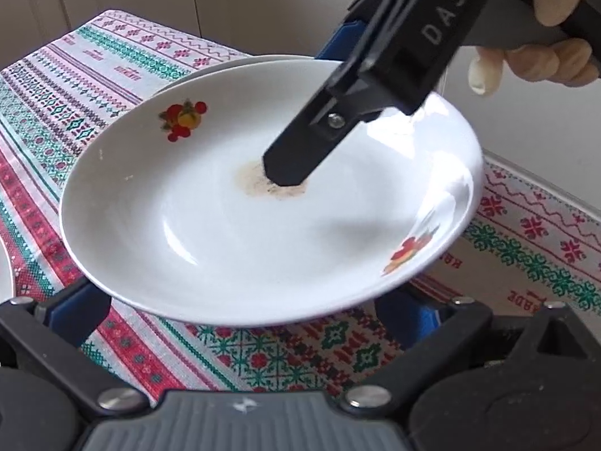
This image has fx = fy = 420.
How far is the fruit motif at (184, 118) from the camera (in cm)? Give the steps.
Real span: about 2.6 cm
Edges: (161, 127), (206, 111)
Span in pixels = sqrt((206 - 161)^2 + (127 - 111)^2) = 48 px
Distance from the camera = focal length * real span / span in pixels = 420 * 2.6 / 48 = 22.8 cm
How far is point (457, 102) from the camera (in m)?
0.723
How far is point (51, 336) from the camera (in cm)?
7.7
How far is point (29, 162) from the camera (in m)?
0.283
